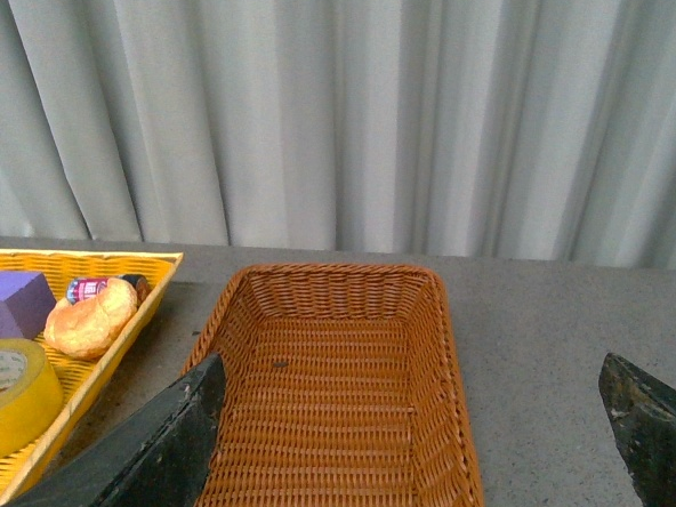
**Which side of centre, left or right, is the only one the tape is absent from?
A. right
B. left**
A

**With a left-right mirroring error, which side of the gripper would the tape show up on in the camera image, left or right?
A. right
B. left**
A

